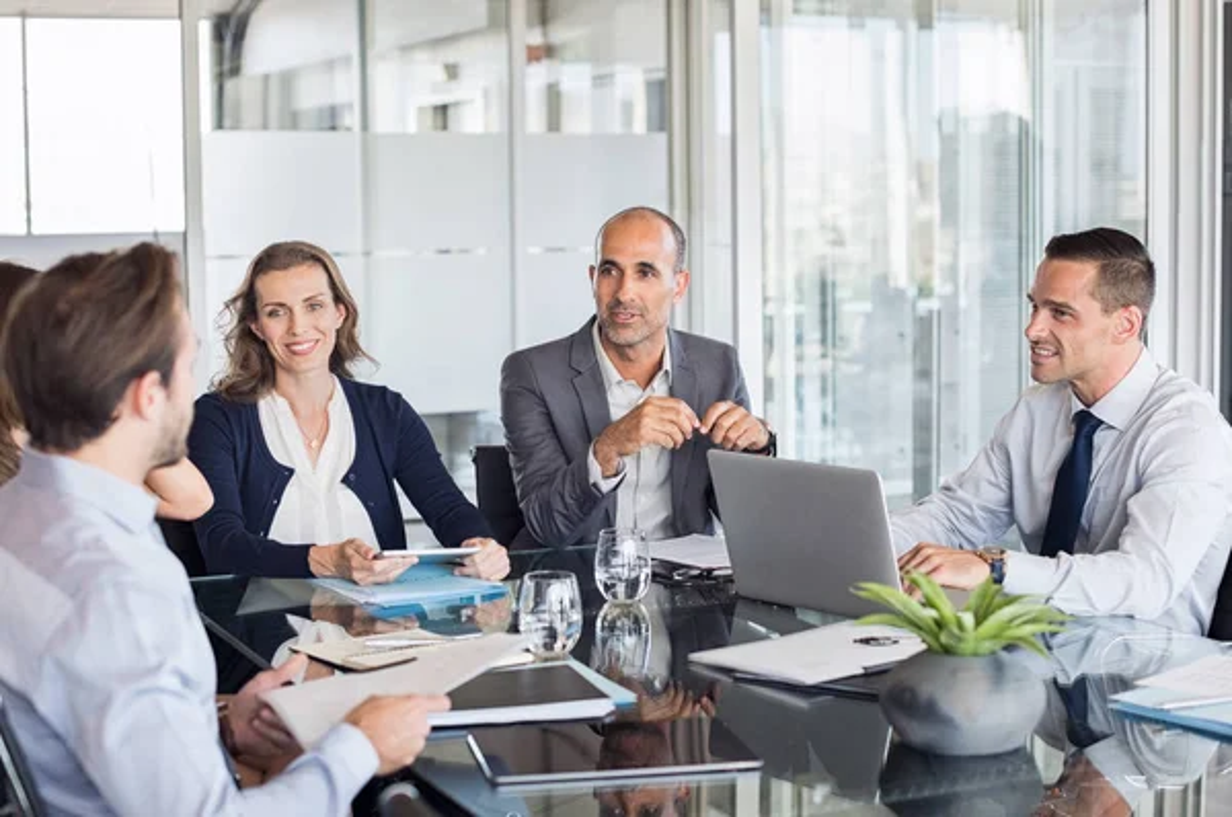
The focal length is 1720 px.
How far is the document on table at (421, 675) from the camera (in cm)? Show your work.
Edges: (275, 714), (526, 644)
Actual size ≈ 30.3 cm
Size in pixels = √((526 − 275)² + (714 − 644)²) = 261 px
Depth = focal length × actual size ÷ size in pixels = 1720 × 30.3 ÷ 261 = 199.7 cm
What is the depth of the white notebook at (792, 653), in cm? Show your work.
Edges: (689, 659), (924, 644)
Actual size ≈ 31.9 cm
Size in pixels = √((924 − 689)² + (659 − 644)²) = 235 px
Depth = focal length × actual size ÷ size in pixels = 1720 × 31.9 ÷ 235 = 233.5 cm
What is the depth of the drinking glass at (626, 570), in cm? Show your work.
Edges: (622, 530), (622, 603)
Actual size ≈ 11.3 cm
Size in pixels = 603 − 530 = 73 px
Depth = focal length × actual size ÷ size in pixels = 1720 × 11.3 ÷ 73 = 266.2 cm
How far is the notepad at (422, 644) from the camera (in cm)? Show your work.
Edges: (289, 651), (526, 644)
Actual size ≈ 32.3 cm
Size in pixels = √((526 − 289)² + (651 − 644)²) = 237 px
Depth = focal length × actual size ÷ size in pixels = 1720 × 32.3 ÷ 237 = 234.4 cm
